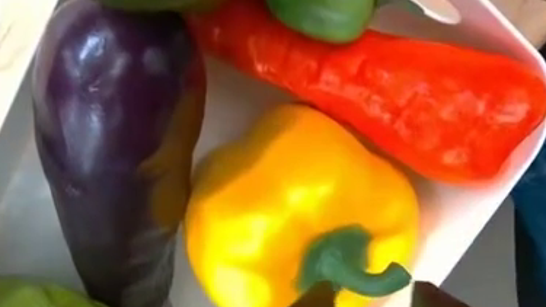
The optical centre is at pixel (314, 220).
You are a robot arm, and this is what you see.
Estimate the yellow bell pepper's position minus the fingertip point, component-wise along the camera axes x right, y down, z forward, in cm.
(-1.5, -2.0, 2.5)

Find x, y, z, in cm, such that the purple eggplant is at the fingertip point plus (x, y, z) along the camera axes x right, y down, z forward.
(-5.8, -4.2, 0.6)

